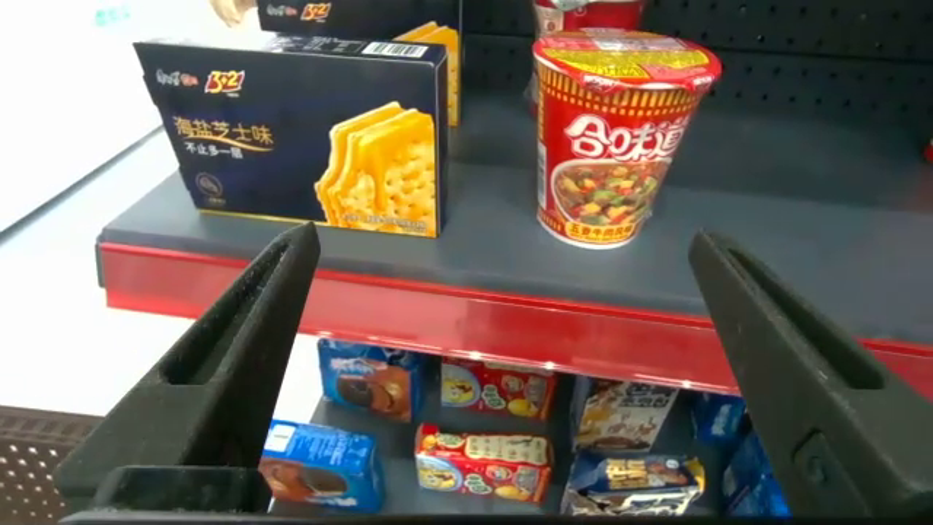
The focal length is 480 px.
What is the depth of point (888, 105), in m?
0.513
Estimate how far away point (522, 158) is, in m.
0.425
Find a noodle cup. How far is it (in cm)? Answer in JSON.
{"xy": [620, 139], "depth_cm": 27.8}
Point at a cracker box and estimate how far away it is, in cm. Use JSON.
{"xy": [315, 139], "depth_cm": 32.0}
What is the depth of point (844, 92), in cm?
51.5
